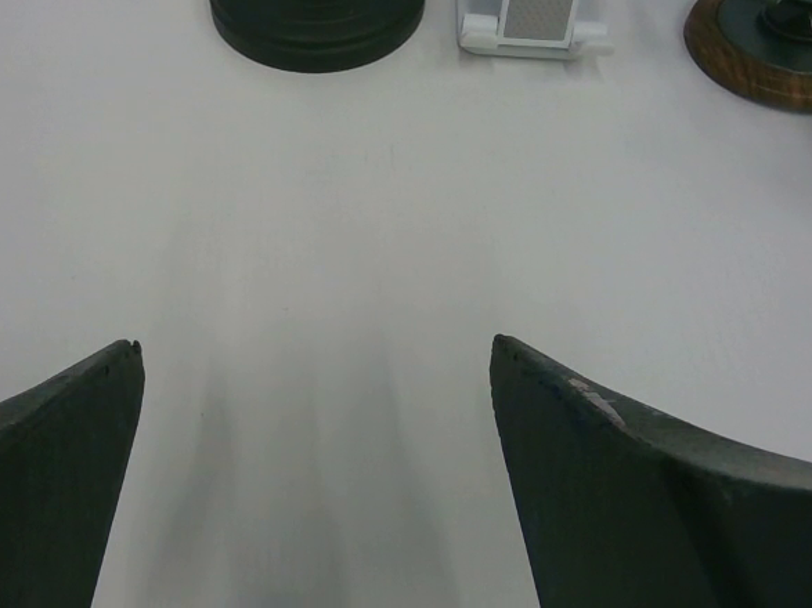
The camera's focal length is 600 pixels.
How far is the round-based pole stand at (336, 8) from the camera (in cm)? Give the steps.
Actual size ≈ 10.6 cm
Edge pixels: (212, 8), (422, 8)
Apparent size = 422 − 212 = 210 px
Depth = focal length × actual size ÷ apparent size = 600 × 10.6 ÷ 210 = 30.3 cm
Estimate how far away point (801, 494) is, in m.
0.05
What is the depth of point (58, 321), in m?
0.23
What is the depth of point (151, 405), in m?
0.21
